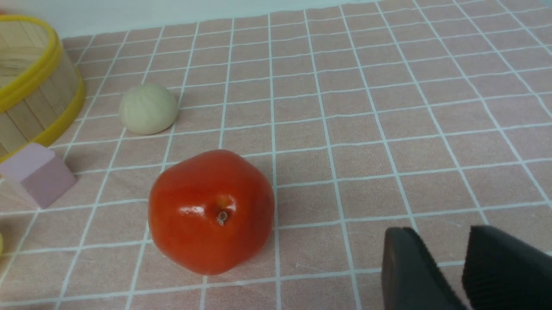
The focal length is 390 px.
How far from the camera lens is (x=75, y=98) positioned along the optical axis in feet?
1.34

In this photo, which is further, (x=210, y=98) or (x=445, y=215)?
(x=210, y=98)

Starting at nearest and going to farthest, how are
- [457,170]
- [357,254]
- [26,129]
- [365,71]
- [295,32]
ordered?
[357,254]
[457,170]
[26,129]
[365,71]
[295,32]

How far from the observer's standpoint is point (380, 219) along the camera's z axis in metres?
0.29

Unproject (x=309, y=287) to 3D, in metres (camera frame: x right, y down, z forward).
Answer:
(0.016, 0.081, 0.253)

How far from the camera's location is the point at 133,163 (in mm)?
351

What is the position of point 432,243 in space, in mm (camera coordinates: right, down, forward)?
(101, 56, 268)

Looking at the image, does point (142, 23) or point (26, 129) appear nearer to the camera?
point (26, 129)

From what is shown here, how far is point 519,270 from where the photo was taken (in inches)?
3.63

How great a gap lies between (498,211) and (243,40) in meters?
0.35

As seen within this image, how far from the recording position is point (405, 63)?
43.1cm

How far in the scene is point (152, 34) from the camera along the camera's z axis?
53.1 cm

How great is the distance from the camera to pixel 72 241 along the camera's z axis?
295 mm

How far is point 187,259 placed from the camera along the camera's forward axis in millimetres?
231

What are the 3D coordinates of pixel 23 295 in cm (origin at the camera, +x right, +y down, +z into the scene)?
(-17.7, 9.1, 26.6)

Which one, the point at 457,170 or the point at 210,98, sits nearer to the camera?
the point at 457,170

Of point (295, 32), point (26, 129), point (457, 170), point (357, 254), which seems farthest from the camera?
point (295, 32)

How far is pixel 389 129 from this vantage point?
0.36m

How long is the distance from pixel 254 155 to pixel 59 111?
0.20 m

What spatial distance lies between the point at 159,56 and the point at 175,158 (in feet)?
0.64

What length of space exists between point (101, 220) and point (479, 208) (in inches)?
11.25

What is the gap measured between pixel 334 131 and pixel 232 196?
0.16 metres

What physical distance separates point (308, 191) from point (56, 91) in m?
0.27
